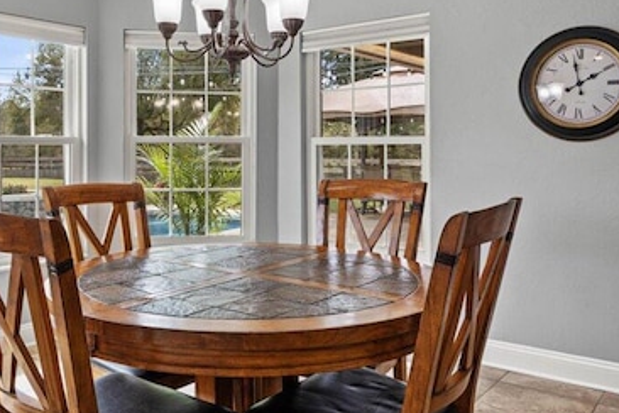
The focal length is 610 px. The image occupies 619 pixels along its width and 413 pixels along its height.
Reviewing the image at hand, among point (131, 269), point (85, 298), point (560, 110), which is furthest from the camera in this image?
point (560, 110)

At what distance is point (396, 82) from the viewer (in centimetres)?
388

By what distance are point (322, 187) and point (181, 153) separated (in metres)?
1.53

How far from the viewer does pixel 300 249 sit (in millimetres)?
2561

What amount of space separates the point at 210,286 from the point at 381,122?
7.77ft

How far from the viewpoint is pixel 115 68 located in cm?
391

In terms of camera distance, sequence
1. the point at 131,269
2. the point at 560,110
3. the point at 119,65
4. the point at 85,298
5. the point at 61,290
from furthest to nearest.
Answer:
the point at 119,65
the point at 560,110
the point at 131,269
the point at 85,298
the point at 61,290

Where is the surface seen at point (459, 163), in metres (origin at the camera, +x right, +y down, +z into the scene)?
(0.84, -0.26, 3.63)

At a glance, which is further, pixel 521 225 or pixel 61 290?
pixel 521 225

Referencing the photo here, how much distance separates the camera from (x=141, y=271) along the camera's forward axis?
2039 mm

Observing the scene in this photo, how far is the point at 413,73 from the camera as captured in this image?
3.81 m

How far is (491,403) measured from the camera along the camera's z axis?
10.1 feet

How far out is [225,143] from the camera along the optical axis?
4.20 metres

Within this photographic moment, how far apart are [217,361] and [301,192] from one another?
2808 mm

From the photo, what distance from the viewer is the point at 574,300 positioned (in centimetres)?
340

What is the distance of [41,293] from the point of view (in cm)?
129

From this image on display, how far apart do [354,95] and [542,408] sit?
2.08 metres

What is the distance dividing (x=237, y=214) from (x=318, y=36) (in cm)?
135

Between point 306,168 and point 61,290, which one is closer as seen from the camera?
point 61,290

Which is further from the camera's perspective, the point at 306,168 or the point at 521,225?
the point at 306,168

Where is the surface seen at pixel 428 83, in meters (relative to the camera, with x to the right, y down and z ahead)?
(0.70, -0.74, 3.70)

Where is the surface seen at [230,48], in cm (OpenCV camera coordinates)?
(-28, -55, 207)

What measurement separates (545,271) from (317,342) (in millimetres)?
2336
